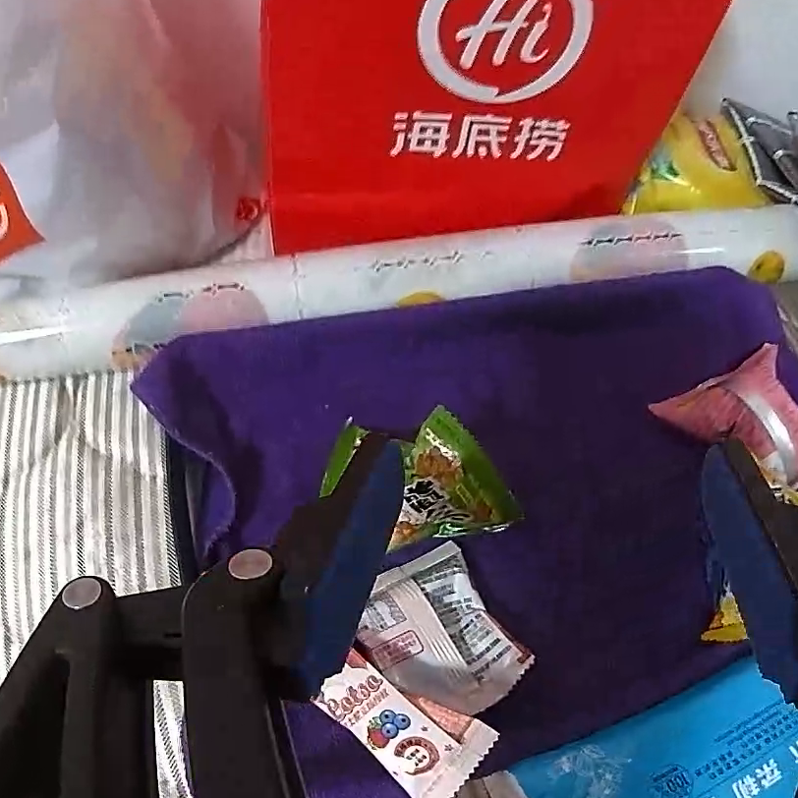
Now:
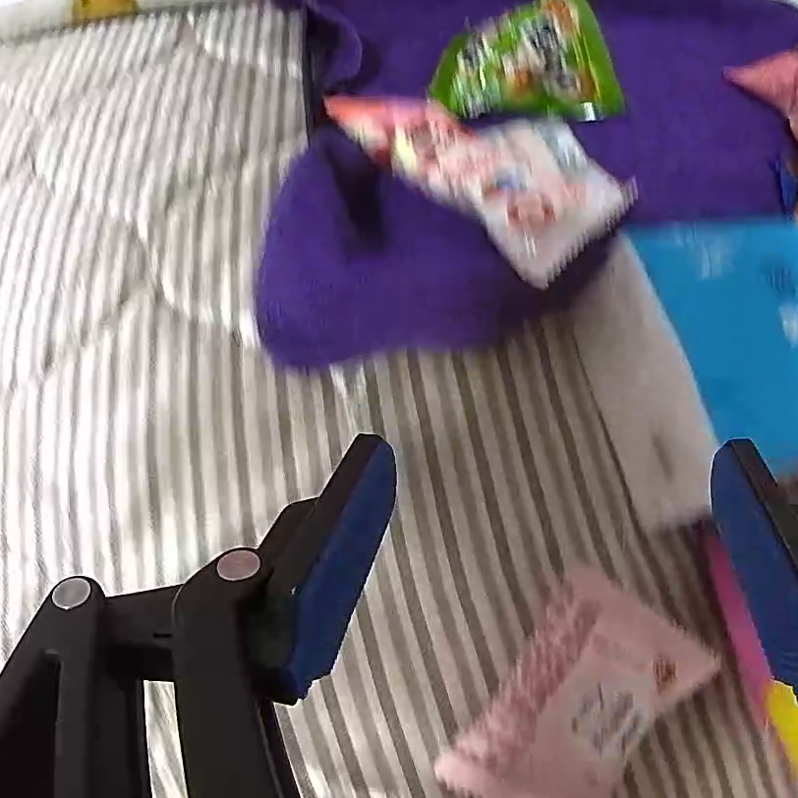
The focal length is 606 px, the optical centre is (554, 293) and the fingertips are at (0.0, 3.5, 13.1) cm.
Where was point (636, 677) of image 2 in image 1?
out of view
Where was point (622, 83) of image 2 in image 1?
[519, 492]
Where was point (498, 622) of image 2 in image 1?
out of view
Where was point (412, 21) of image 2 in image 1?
[288, 407]
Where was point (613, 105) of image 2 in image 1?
[512, 517]
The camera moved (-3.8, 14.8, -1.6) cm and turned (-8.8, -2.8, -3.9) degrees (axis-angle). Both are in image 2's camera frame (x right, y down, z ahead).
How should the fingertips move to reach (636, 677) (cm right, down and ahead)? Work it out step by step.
Same point in image 1: out of view, so can't triangulate
Estimated depth ~ 15.3 cm
Right of the camera ~ 2.4 cm
Down from the camera ~ 11.4 cm
Offset = (right, down, depth) - fingertips = (2.4, 11.4, 15.3) - (0.0, 3.5, 13.1) = (2.4, 7.9, 2.2) cm
Would closing now pinch that exact spot? no
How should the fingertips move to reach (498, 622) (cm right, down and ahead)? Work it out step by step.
Same point in image 1: out of view, so can't triangulate
Estimated depth ~ 16.7 cm
Right of the camera ~ -1.7 cm
Down from the camera ~ 10.1 cm
Offset = (right, down, depth) - fingertips = (-1.7, 10.1, 16.7) - (0.0, 3.5, 13.1) = (-1.7, 6.6, 3.6) cm
Would closing now pinch that exact spot? no
